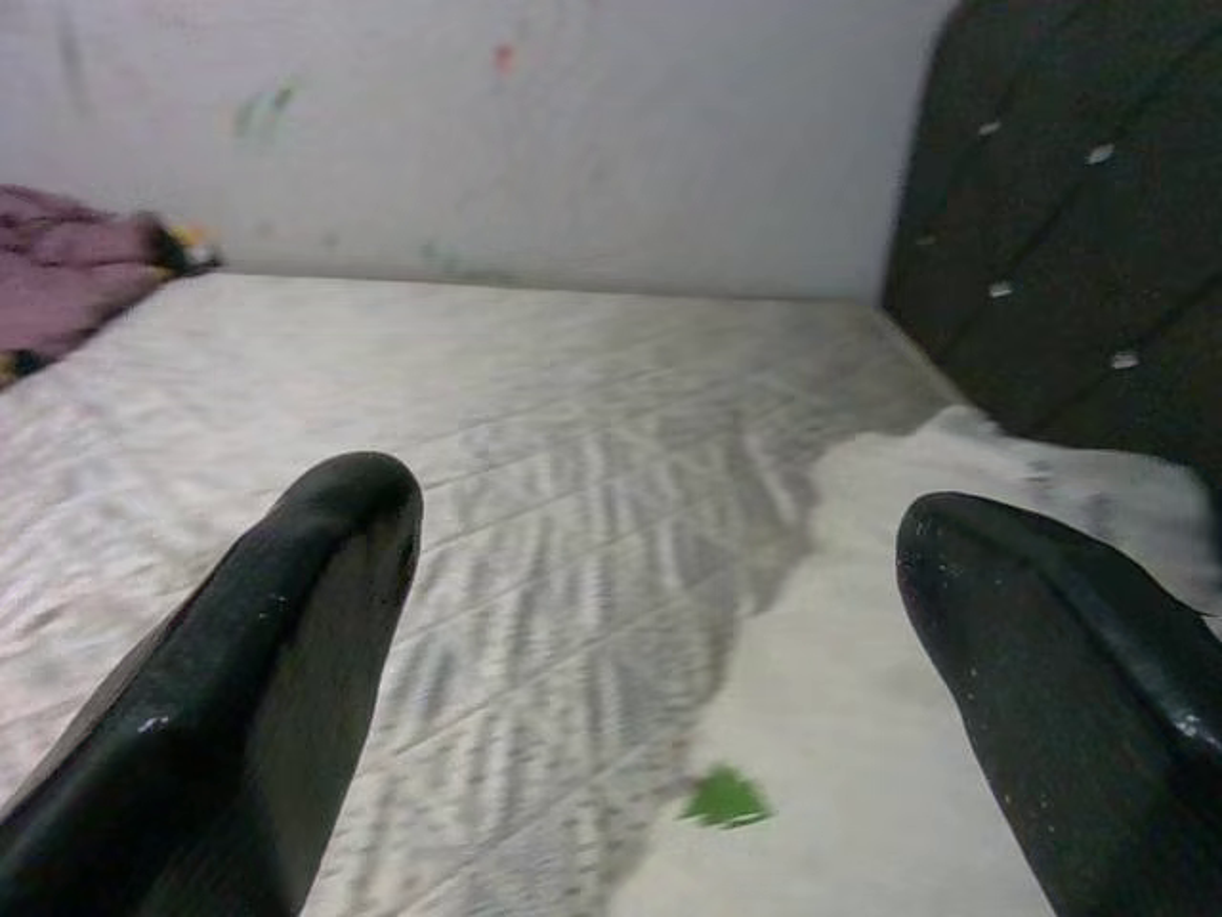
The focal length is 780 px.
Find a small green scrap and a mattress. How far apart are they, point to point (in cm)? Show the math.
Small green scrap: at (728, 801), depth ≈ 40.0 cm
Mattress: at (608, 449), depth ≈ 95.0 cm
Gap across the image ≈ 19.8 cm
Depth gap = 95.0 - 40.0 = 55.0 cm
Total distance = sqrt(gap across the image^2 + depth gap^2) = sqrt(19.8^2 + 55.0^2) = 58.5 cm
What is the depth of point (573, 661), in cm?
63.9
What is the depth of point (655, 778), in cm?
54.7
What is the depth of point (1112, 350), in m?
0.793
